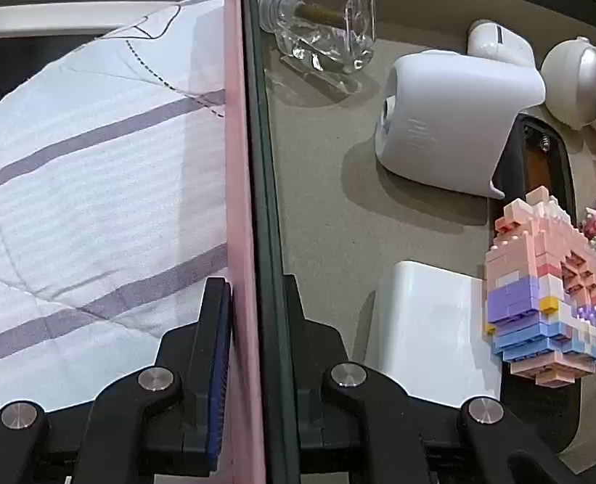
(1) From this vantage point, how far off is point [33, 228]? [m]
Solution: Approximately 0.127 m.
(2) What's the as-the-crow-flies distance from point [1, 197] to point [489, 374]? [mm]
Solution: Approximately 164 mm.
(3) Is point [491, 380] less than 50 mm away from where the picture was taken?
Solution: No.
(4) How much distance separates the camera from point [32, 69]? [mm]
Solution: Approximately 657 mm.
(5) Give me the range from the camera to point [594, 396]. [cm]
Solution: Approximately 14.3 cm.
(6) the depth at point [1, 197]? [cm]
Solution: Approximately 12.9 cm.
